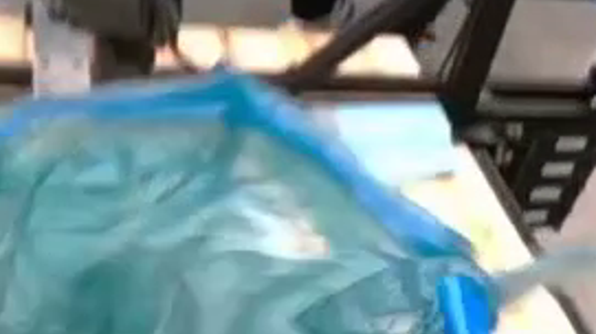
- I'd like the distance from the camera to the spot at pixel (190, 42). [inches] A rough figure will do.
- It's 35 in away.
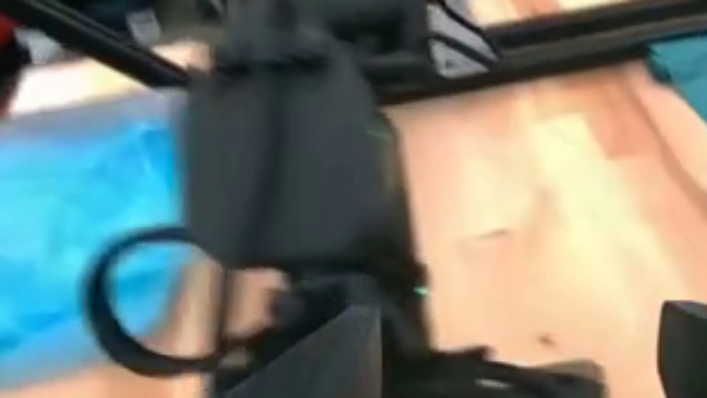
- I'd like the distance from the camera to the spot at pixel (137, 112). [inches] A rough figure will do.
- It's 22 in away.
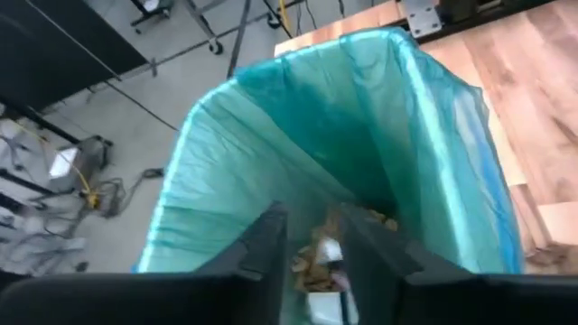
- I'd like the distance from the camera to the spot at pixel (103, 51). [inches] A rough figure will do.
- It's 108 in away.
